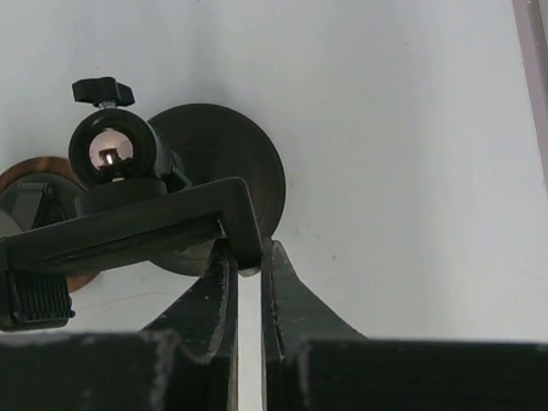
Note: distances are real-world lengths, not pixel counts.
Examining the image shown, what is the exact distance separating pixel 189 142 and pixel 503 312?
0.234 meters

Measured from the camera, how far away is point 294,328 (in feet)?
0.267

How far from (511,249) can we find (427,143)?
0.089 meters

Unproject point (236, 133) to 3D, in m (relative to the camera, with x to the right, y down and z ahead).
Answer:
(-0.025, -0.047, 0.309)

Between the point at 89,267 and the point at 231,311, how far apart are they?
0.062 metres

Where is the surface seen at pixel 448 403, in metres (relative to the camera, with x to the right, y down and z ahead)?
(0.012, 0.013, 0.032)

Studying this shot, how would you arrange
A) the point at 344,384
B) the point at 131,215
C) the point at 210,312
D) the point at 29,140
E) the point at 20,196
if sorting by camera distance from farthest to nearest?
the point at 29,140 → the point at 20,196 → the point at 131,215 → the point at 210,312 → the point at 344,384

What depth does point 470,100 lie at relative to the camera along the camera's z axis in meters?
0.325

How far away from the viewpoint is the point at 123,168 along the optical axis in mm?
137

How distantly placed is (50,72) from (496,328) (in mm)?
348

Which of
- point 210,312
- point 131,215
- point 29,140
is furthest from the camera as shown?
point 29,140

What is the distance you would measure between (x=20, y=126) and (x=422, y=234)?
0.934 feet

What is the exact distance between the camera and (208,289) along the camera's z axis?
0.101 metres

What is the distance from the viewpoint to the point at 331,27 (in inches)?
12.85

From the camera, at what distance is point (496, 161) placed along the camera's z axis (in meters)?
0.324

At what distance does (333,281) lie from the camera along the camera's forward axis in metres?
0.319

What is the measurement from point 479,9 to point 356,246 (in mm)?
184

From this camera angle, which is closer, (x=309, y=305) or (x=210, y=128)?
(x=309, y=305)

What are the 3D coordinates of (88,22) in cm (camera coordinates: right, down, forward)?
(-13.0, -12.8, 32.5)

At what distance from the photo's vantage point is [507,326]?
318mm

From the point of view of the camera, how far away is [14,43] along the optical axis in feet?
1.062

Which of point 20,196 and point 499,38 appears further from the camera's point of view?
point 499,38

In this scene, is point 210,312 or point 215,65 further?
point 215,65
